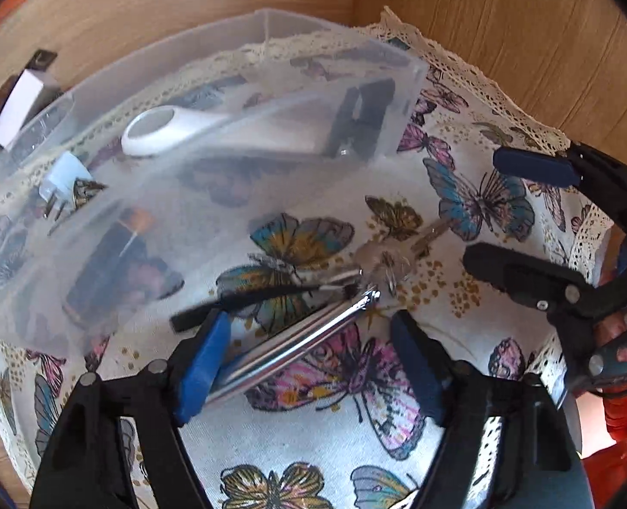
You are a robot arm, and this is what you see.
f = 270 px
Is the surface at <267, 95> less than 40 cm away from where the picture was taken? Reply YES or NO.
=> YES
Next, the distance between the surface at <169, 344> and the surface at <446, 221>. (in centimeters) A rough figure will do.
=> 17 cm
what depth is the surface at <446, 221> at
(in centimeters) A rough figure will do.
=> 15 cm
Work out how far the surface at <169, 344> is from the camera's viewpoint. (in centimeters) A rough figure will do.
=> 11 cm
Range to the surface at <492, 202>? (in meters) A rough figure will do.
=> 0.16 m
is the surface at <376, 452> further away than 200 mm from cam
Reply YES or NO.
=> NO
